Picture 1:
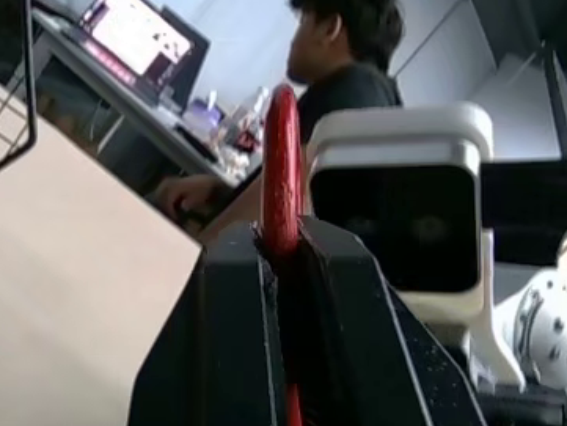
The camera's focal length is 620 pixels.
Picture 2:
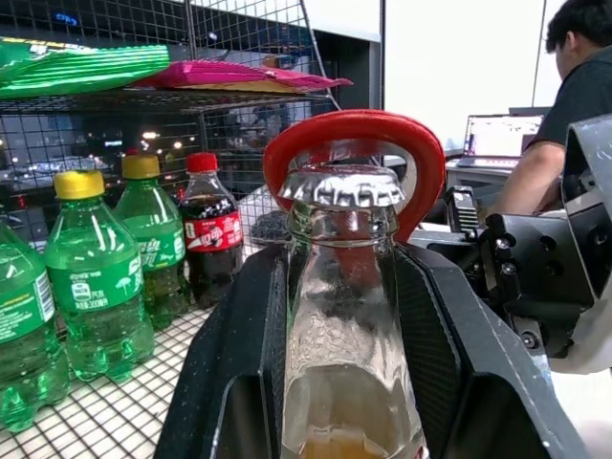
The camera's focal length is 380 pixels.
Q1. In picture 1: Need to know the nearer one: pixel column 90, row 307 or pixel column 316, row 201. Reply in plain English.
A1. Pixel column 316, row 201 is closer.

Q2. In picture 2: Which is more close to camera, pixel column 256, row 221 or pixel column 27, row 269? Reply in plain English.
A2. It looks like pixel column 27, row 269 is nearer.

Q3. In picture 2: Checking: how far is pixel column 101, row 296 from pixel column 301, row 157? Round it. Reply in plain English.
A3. I get 23 centimetres.

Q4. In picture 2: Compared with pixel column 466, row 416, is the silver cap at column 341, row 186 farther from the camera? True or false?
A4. True

